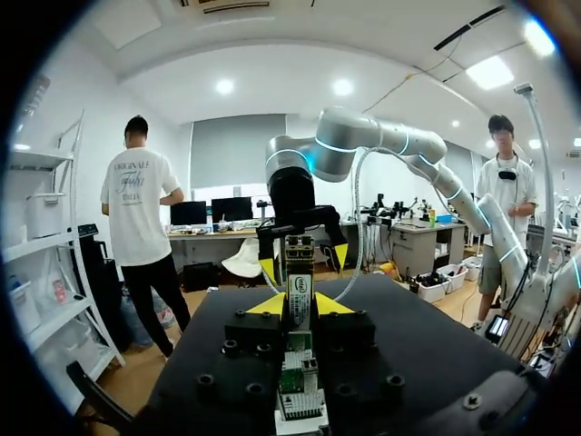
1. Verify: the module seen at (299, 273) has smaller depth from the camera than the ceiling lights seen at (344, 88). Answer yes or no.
Yes
